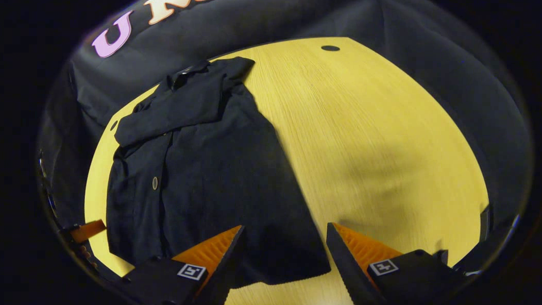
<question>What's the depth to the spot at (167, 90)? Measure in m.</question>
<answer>0.438</answer>
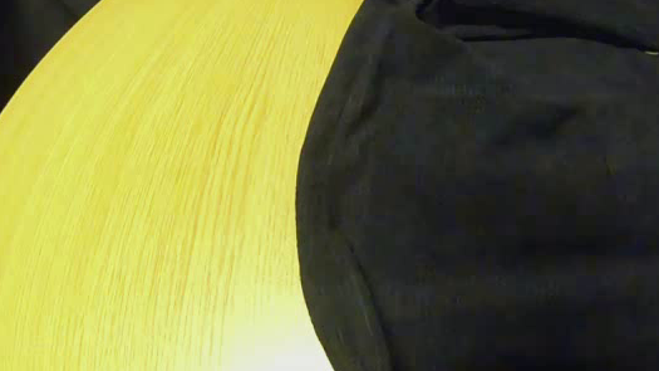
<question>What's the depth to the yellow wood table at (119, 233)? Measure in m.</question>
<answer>0.174</answer>
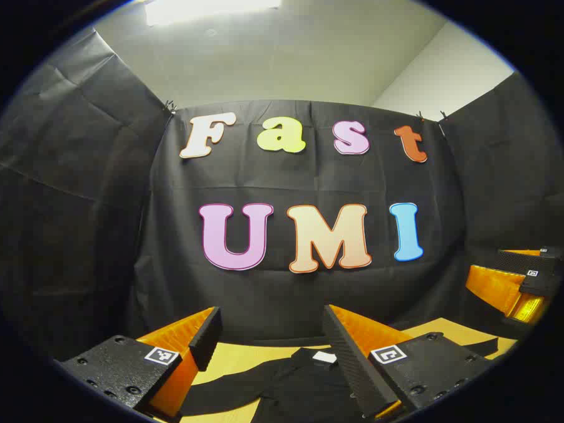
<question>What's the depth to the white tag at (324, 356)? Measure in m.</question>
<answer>0.462</answer>
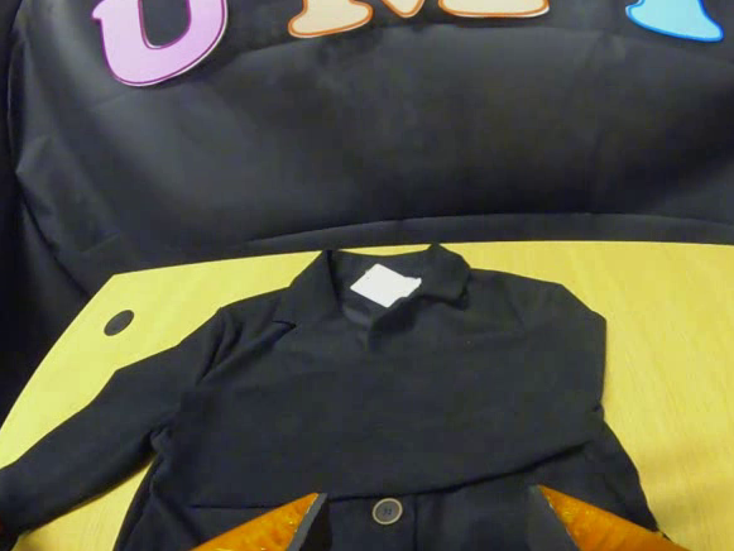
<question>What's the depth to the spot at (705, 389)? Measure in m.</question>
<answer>0.259</answer>
